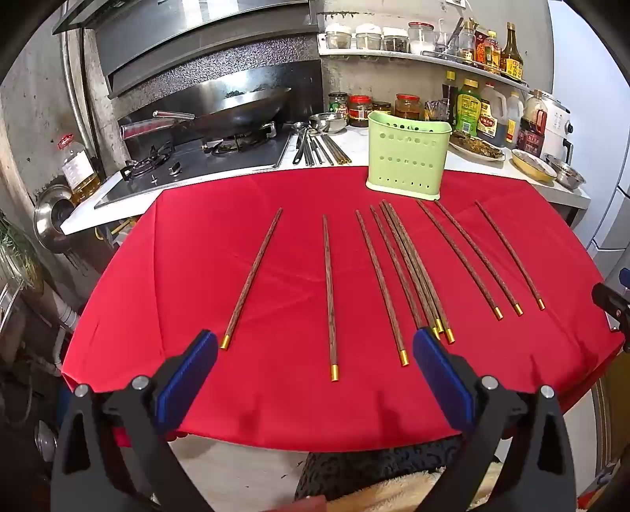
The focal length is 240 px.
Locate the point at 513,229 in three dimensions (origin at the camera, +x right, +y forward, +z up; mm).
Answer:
(357, 324, 65)

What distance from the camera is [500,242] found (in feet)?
1.002

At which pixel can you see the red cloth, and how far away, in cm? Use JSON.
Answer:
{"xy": [275, 393], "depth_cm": 20.0}

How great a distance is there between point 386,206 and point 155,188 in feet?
1.965

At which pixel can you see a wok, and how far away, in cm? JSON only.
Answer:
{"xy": [240, 109], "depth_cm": 47.6}

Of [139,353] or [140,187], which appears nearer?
[139,353]

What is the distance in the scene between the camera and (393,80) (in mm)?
648

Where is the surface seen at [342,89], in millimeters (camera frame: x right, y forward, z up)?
(99, 697, 627)

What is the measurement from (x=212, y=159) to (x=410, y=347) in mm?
675

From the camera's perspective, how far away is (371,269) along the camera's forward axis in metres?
0.293

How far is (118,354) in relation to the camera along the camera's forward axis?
0.224m

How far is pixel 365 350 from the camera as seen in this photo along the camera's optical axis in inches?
8.80

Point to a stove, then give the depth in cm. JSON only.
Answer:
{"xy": [205, 157], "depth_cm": 63.0}

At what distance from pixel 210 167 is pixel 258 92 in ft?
1.193

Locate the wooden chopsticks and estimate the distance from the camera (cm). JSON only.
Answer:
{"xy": [329, 295], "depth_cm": 26.6}

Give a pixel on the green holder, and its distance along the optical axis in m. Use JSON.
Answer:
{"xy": [406, 157], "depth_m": 0.354}

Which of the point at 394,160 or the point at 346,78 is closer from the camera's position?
the point at 394,160

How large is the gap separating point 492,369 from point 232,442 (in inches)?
10.45

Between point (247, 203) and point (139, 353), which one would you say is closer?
point (139, 353)

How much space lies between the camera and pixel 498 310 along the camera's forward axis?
0.224 meters

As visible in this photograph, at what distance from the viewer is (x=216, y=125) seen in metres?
0.504

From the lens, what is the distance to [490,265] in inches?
10.71
